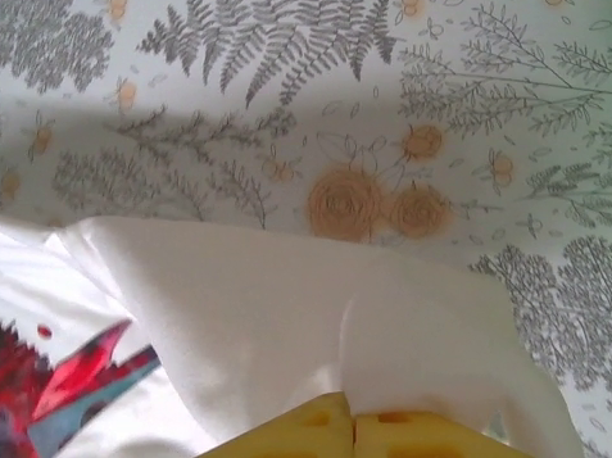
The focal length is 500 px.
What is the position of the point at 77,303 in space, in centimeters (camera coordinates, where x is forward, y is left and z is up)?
(31.0, 13.6, -4.5)

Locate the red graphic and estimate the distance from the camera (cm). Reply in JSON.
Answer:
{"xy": [9, 394], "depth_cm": 31.7}

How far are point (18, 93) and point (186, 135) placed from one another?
121 mm

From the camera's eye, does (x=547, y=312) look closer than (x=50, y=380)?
Yes

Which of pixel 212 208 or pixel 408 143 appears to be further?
pixel 212 208

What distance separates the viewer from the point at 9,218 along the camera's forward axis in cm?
30.2

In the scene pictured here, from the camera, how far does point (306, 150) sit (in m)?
0.288

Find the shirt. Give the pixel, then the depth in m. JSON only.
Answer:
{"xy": [420, 343], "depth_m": 0.094}

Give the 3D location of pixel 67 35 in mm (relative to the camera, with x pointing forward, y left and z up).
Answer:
(329, 151, 123)

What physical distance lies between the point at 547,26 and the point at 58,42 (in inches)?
11.71

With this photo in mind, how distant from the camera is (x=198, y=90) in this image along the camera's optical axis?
1.004 feet

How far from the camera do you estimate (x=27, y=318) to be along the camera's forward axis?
0.320m

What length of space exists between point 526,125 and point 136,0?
0.814ft

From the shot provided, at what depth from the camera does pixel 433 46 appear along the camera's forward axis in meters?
0.276

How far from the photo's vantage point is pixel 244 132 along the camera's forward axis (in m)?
0.298

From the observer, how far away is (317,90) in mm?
290

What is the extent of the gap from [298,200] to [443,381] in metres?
0.203

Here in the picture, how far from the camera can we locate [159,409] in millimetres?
280

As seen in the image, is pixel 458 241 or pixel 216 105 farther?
pixel 216 105
